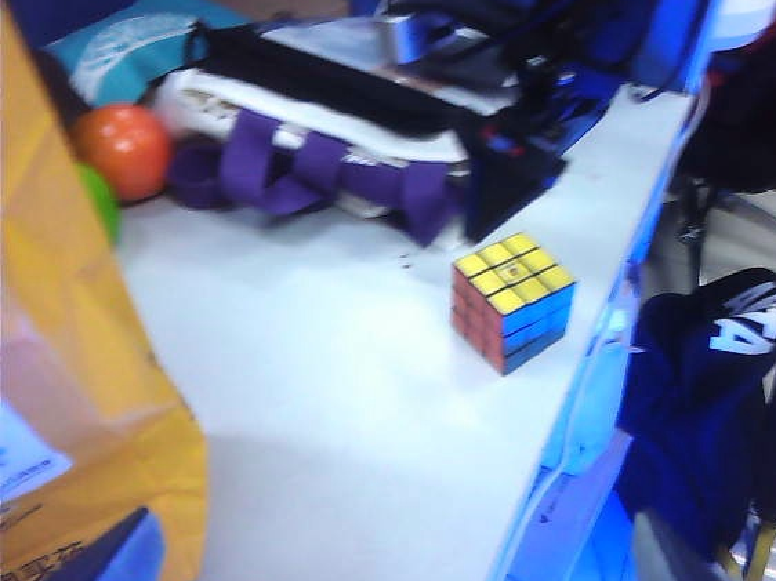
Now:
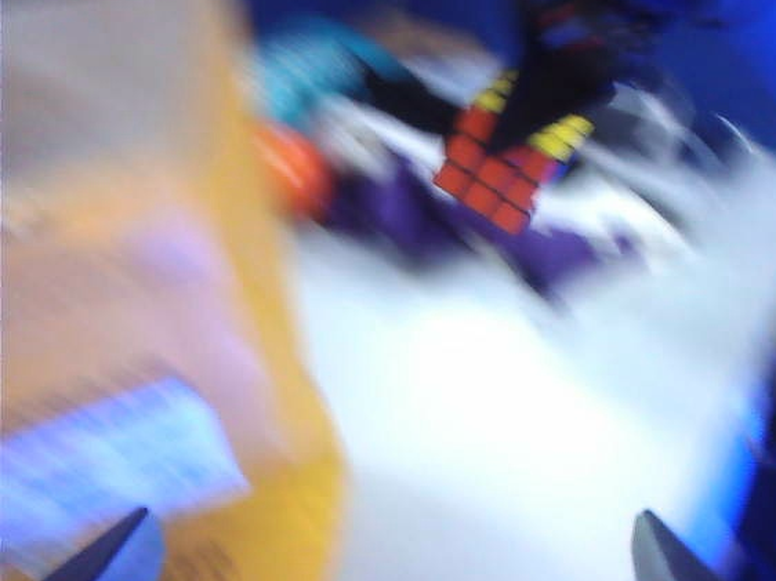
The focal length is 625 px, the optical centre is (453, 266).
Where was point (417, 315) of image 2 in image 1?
[290, 278]
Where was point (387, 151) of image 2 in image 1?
[232, 110]
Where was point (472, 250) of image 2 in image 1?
[342, 205]
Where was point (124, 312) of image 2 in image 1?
out of view
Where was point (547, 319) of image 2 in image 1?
[424, 264]
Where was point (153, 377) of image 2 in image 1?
out of view
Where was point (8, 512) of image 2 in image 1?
out of view
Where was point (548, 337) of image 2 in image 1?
[427, 281]
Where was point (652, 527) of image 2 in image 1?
on the gripper
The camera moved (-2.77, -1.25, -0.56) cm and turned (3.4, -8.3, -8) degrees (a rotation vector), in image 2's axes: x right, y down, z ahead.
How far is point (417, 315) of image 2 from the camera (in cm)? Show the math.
Match in image 1: (290, 278)
Lens distortion: small
Without the rotation = (290, 278) rotated by (-3.4, 8.3, 8) degrees = (381, 298)
Shift in x = 381 − 417 = -36 px
Pixels from centre = 381 − 453 = -72 px
Depth = (focal length × move right − pixels from centre × move ahead) ÷ shift = (625 × (-2.77) − (-72) × (-0.56)) ÷ (-36) = (-1731.25 − 40.32) ÷ (-36) = -1771.57 ÷ (-36) = 49.2 cm
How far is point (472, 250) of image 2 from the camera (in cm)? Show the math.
Match in image 1: (342, 205)
Lens distortion: small
Without the rotation = (342, 205) rotated by (-3.4, 8.3, 8) degrees = (440, 234)
Shift in x = 440 − 472 = -32 px
Pixels from centre = 440 − 453 = -13 px
Depth = (focal length × move right − pixels from centre × move ahead) ÷ shift = (625 × (-2.77) − (-13) × (-0.56)) ÷ (-32) = (-1731.25 − 7.28) ÷ (-32) = -1738.53 ÷ (-32) = 54.3 cm
